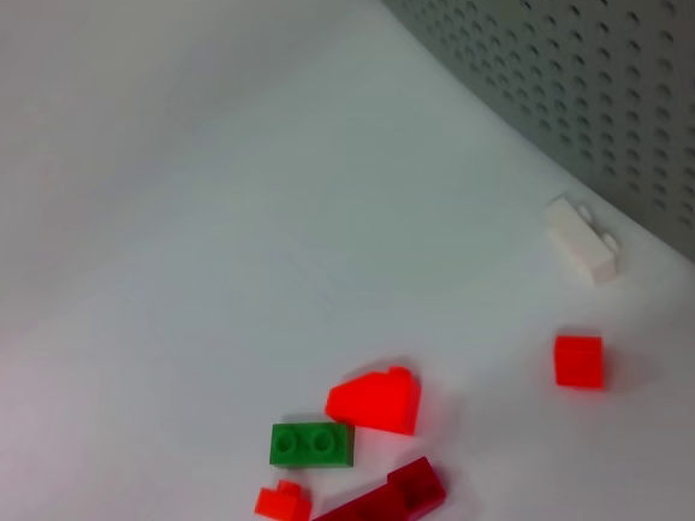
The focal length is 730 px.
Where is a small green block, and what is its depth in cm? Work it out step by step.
Pixel: (300, 443)
Edge pixels: (271, 445), (352, 445)
Span in the image = 352 − 271 = 81 px
Actual span ≈ 3.3 cm
Distance from the camera = focal length × actual span / span in the image = 730 × 3.3 / 81 = 29.7 cm
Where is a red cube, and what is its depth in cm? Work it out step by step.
Pixel: (577, 353)
Edge pixels: (578, 336), (578, 386)
Span in the image = 386 − 336 = 50 px
Actual span ≈ 1.8 cm
Distance from the camera = focal length × actual span / span in the image = 730 × 1.8 / 50 = 26.3 cm
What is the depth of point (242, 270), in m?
0.34
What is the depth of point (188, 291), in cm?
34.6
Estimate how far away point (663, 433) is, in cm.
24.9
